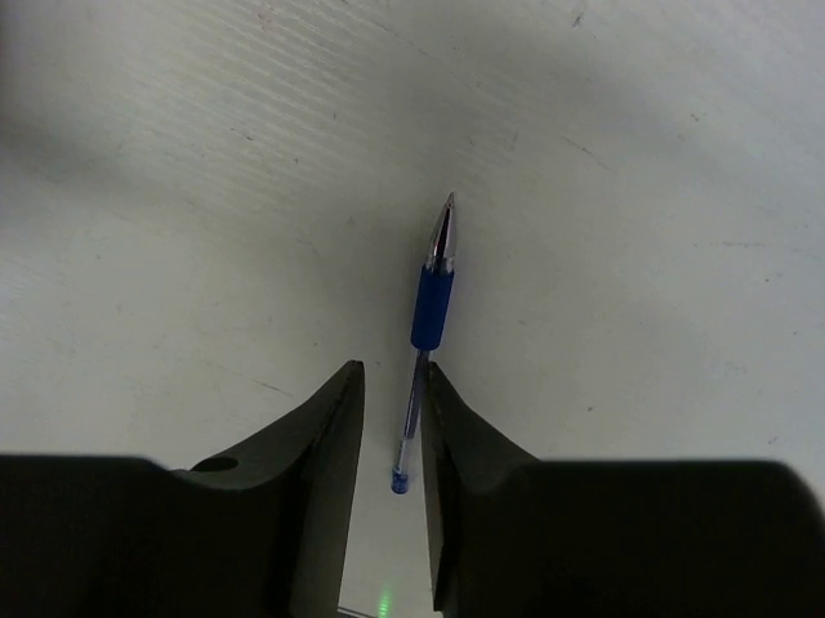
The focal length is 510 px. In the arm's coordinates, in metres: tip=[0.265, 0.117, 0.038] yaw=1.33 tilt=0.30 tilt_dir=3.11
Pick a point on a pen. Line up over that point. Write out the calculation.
Pen: pixel (433, 303)
Where the gripper would land: (400, 315)
Gap right in the image: about 0.011 m
Gap up in the image: about 0.010 m
Image right, in the arm's axes = (cos(yaw), sin(yaw)) = (cos(1.33), sin(1.33)) = (0.238, 0.971)
Image up, in the arm's axes = (-sin(yaw), cos(yaw)) = (-0.971, 0.238)
Move = gap right * image right + gap up * image up = 0.011 * (0.238, 0.971) + 0.010 * (-0.971, 0.238) = (-0.007, 0.013) m
Target = tip + move = (0.265, 0.117) + (-0.007, 0.013) = (0.258, 0.130) m
Distance to move = sqrt((-0.007)^2 + 0.013^2) = 0.015 m
Lined up before the move (within 0.02 m)? 0.015 < 0.02, so yes
